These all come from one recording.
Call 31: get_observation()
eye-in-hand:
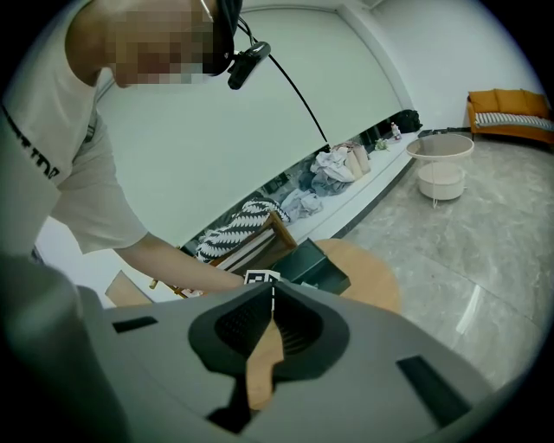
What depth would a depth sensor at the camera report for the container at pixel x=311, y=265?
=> Its depth is about 17.6 in.
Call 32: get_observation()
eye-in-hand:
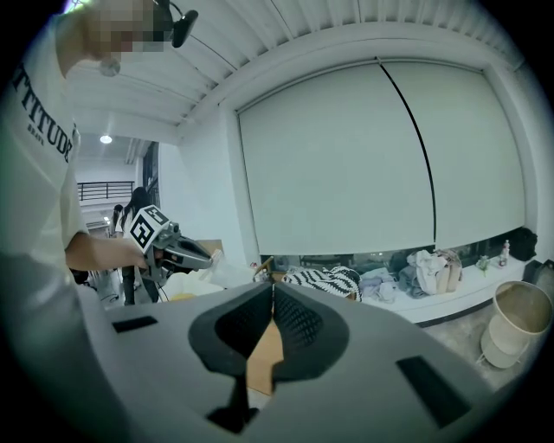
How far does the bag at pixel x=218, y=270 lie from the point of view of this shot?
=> The bag at pixel x=218, y=270 sits about 11.0 in away.
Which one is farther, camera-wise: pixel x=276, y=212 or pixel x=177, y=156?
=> The farther one is pixel x=177, y=156.
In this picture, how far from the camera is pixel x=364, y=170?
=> 36.1 in, roughly.
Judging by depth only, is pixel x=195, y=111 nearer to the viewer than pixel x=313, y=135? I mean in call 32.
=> No
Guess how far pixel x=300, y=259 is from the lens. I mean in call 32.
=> Depth: 70.9 in.
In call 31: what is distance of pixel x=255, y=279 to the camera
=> I'd say 12.3 in.
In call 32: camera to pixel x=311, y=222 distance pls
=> 46.7 in, roughly.
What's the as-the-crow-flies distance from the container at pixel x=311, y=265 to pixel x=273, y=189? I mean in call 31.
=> Looks like 44.8 in.
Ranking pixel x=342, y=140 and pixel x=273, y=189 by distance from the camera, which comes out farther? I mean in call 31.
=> It would be pixel x=273, y=189.
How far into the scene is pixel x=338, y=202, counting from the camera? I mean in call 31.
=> 39.6 in or so.
